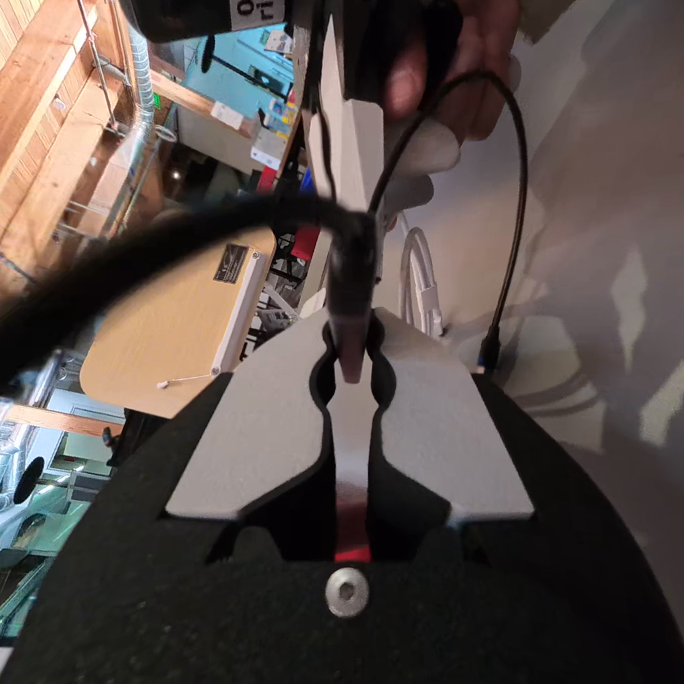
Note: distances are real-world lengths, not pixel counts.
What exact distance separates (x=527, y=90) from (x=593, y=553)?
0.318 m

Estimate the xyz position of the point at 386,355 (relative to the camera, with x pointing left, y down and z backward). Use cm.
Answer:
(-1.3, 0.4, -10.0)

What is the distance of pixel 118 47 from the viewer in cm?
497.0

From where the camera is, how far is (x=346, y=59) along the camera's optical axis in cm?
13.1

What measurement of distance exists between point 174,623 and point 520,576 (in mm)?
49

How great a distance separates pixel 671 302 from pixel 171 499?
0.570 ft

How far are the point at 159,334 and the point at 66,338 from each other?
57.7 cm

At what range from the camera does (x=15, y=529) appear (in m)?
5.099

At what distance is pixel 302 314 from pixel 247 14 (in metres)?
0.570

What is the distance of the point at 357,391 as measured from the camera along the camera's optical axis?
1.233 feet

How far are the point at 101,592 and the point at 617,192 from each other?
0.229 m

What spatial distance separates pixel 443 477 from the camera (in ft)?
0.223

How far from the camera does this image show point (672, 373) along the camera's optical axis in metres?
0.125

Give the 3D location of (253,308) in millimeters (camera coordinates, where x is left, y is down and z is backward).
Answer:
(134, -52, -567)

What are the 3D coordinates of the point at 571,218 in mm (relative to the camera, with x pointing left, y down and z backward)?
(-123, -66, -188)

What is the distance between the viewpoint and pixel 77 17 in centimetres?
397.8

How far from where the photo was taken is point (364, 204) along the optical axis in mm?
139

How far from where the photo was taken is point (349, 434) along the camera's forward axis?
14.25 inches
